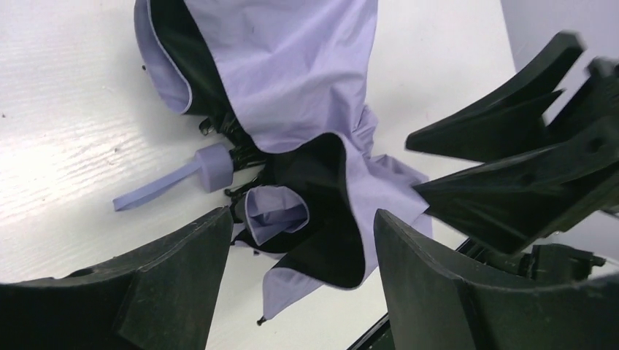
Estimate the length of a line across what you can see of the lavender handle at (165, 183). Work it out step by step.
Actual size ≈ 9.9 cm
Edges: (112, 201), (232, 161)
Size in pixels = sqrt((232 - 112)^2 + (201 - 161)^2) = 126 px
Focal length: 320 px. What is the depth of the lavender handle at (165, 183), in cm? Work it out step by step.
Depth = focal length * actual size / size in pixels = 320 * 9.9 / 126 = 25.1 cm
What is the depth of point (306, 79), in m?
0.199
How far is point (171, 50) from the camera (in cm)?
19.8
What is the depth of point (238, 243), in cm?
29.8
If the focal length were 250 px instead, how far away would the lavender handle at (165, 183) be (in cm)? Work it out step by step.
Depth = focal length * actual size / size in pixels = 250 * 9.9 / 126 = 19.6 cm
